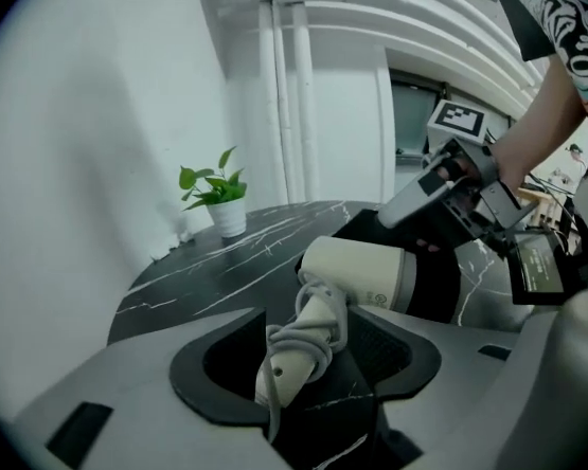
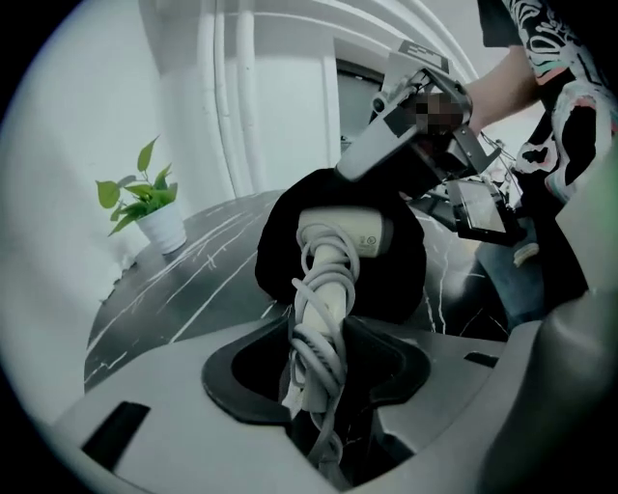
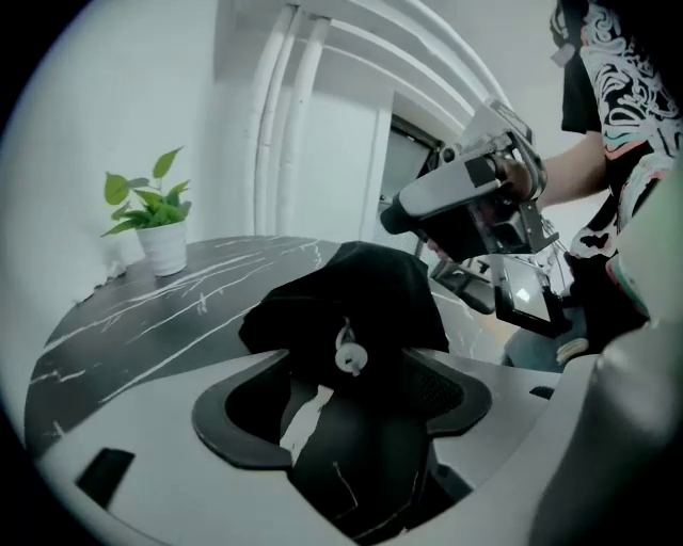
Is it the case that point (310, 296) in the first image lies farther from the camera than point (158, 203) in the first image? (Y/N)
N
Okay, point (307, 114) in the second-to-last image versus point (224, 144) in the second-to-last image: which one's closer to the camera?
point (224, 144) in the second-to-last image
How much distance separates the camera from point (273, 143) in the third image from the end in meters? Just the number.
0.751
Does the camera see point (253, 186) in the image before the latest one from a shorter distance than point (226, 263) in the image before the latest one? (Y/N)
N
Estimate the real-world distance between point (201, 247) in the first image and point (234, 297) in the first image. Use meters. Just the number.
0.243
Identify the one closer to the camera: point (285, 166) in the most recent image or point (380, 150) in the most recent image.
point (285, 166) in the most recent image
